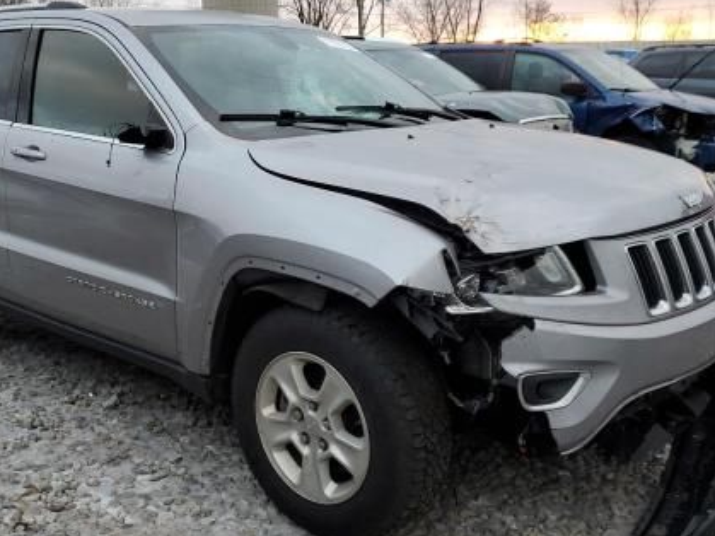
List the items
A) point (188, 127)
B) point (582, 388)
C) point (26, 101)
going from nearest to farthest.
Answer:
point (582, 388)
point (188, 127)
point (26, 101)

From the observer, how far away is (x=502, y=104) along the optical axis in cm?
824

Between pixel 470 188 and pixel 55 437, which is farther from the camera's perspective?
pixel 55 437

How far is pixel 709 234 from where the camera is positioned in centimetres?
317

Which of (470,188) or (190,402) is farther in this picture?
(190,402)

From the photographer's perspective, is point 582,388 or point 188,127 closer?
point 582,388

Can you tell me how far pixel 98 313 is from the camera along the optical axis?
11.7ft

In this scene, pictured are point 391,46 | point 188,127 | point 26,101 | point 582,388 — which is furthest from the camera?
point 391,46

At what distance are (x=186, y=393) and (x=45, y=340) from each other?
130 centimetres

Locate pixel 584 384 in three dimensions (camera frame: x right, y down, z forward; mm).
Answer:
(667, 345, 2636)

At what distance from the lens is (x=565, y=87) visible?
9.33 m

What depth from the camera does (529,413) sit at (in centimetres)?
265

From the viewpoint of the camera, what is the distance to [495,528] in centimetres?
318

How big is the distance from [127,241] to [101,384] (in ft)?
4.19

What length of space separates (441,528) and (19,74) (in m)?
2.78

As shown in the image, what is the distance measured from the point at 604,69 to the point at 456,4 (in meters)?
38.6

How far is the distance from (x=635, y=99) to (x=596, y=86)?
0.53 metres

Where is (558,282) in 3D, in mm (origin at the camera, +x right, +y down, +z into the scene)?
(602, 43, 2674)

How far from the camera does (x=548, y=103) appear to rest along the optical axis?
8750 millimetres

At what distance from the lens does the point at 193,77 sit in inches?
136

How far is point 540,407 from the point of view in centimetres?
262

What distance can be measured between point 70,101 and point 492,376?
89.3 inches

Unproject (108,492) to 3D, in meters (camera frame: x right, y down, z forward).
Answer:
(-0.98, 0.88, 3.35)
